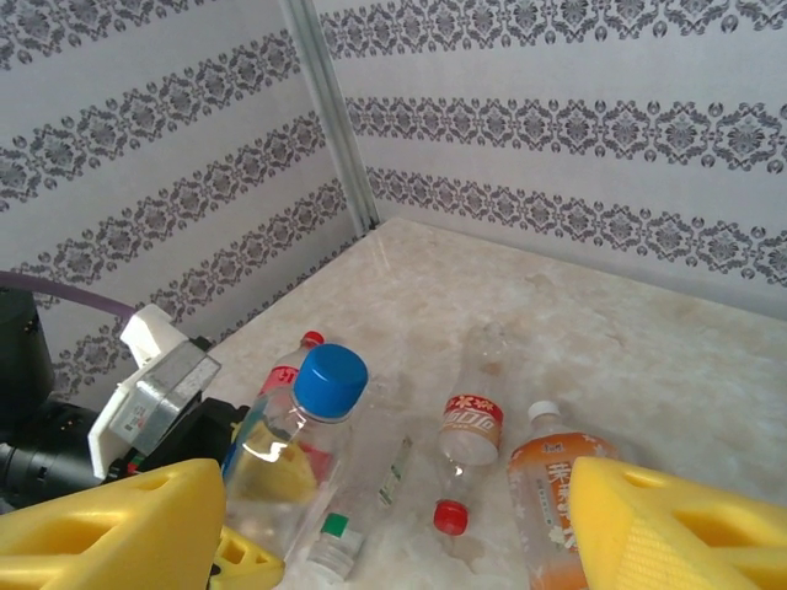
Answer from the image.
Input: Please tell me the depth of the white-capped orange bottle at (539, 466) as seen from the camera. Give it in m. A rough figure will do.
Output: The depth is 0.40 meters.
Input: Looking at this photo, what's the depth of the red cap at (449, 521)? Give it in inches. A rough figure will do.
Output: Estimated at 17 inches.
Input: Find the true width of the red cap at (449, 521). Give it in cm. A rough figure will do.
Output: Around 3 centimeters across.
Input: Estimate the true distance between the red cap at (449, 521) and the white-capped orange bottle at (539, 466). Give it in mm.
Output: I get 93 millimeters.
